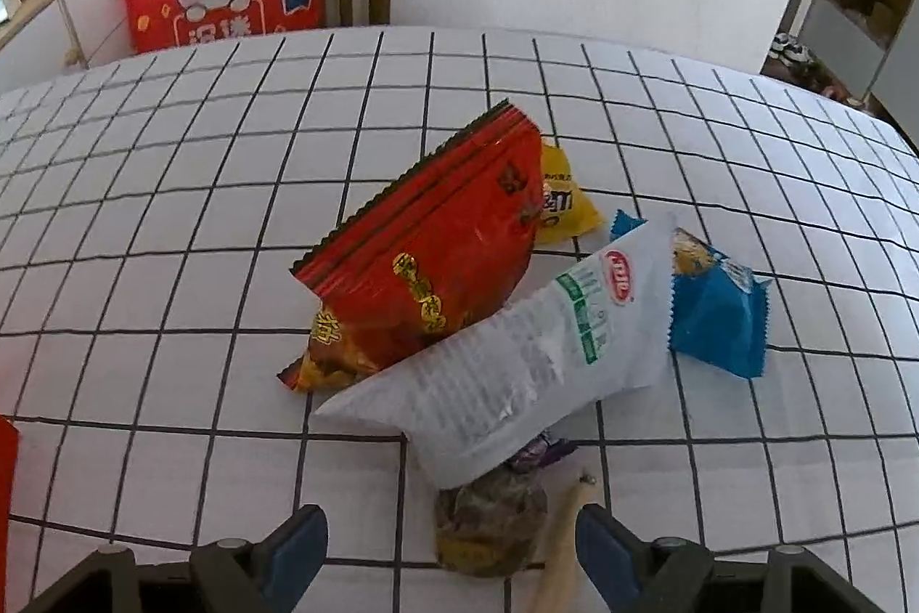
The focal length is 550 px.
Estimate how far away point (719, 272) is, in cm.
19.9
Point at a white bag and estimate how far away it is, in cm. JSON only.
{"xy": [495, 373], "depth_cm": 15.8}
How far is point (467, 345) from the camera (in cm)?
15.9
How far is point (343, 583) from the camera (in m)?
0.176
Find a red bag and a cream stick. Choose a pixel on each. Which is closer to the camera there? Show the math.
Red bag: at (428, 263), depth ≈ 14.9 cm
Cream stick: at (556, 590), depth ≈ 17.2 cm
Depths: 14.9 < 17.2
Closer to the camera: red bag
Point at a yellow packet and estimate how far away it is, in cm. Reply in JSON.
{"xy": [564, 198], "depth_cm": 23.7}
